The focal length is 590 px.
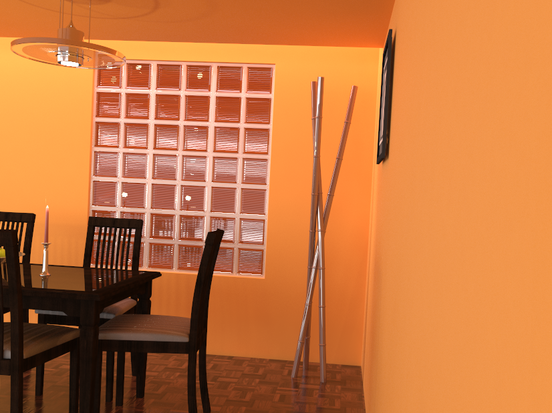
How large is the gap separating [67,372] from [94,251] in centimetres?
81

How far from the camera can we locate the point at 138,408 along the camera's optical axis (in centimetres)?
256

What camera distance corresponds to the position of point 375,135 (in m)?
3.28

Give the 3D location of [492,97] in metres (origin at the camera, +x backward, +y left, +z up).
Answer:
(-0.62, -0.23, 0.11)

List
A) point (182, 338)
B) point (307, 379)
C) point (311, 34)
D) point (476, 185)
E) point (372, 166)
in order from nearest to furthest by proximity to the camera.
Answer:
point (476, 185), point (182, 338), point (311, 34), point (307, 379), point (372, 166)

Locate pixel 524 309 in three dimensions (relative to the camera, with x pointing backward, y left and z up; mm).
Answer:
(-465, -198, -82)

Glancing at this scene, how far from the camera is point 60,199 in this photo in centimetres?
359

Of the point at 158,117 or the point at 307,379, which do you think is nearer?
the point at 307,379

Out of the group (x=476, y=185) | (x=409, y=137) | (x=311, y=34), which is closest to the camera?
(x=476, y=185)

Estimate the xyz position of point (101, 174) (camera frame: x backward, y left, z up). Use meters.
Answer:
(-3.58, 1.04, 0.19)

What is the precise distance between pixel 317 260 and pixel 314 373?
24.7 inches

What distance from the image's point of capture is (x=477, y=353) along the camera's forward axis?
0.61 meters

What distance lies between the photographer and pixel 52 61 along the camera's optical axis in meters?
2.53

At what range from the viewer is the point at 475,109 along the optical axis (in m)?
0.70

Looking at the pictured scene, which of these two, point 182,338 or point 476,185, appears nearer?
point 476,185

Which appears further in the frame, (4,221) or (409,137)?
(4,221)

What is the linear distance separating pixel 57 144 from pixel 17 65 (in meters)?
0.53

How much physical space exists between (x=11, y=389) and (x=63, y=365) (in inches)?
50.5

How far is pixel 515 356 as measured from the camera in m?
0.48

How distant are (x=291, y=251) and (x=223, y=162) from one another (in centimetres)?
66

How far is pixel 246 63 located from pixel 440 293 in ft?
9.21

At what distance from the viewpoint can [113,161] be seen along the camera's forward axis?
356 centimetres

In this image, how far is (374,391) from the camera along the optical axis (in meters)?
2.14
